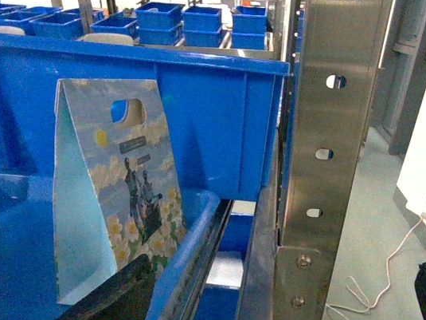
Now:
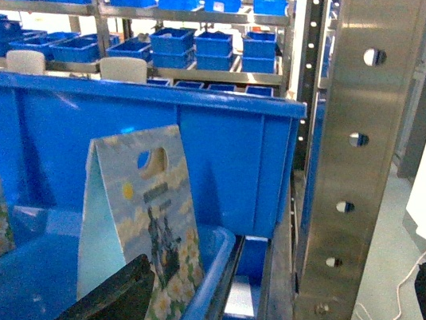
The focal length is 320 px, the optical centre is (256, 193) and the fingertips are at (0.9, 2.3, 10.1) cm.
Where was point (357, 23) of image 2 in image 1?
out of view
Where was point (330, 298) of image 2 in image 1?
[312, 249]
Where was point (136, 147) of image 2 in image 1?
[109, 94]
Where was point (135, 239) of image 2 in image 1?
[111, 187]
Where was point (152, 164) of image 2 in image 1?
[129, 118]
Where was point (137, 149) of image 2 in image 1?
[110, 97]
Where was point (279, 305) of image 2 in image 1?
[261, 260]
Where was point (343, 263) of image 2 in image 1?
[324, 215]
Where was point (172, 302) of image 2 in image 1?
[154, 257]
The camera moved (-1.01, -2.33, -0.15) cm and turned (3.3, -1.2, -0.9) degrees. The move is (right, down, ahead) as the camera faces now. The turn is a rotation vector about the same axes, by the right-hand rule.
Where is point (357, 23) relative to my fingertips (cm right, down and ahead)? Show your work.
In image 1: out of view, so can't triangulate
Depth by eye: about 17.5 cm
Right of the camera = (x - centre x) * depth / focal length = (357 - 256) * 17.5 / 320 = 5.5 cm
Down from the camera = (y - centre y) * depth / focal length = (23 - 193) * 17.5 / 320 = -9.3 cm
From the fingertips = (right, down, depth) - fingertips = (5.5, -9.3, 17.5) - (0.9, 2.3, 10.1) = (4.6, -11.6, 7.4) cm
Between the fingers? no
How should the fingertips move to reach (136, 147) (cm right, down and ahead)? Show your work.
In image 1: (109, 94)
Lens distortion: small
Corrected for the turn = (109, 94) rotated by (-3.3, 1.2, 0.9) degrees = (121, 112)
Parallax in y = 112 - 147 = -35 px
Pixels from centre = 112 - 193 = -81 px
Depth = (focal length * move down - pixels from centre * move ahead) / parallax = (320 * (-2.33) - (-81) * (-0.15)) / (-35) = (-745.6 - 12.15) / (-35) = -757.75 / (-35) = 21.6 cm
Right of the camera: about -8.3 cm
Down from the camera: about -3.1 cm
From the fingertips = (right, down, depth) - fingertips = (-8.3, -3.1, 21.6) - (0.9, 2.3, 10.1) = (-9.2, -5.4, 11.5) cm
Between the fingers? no
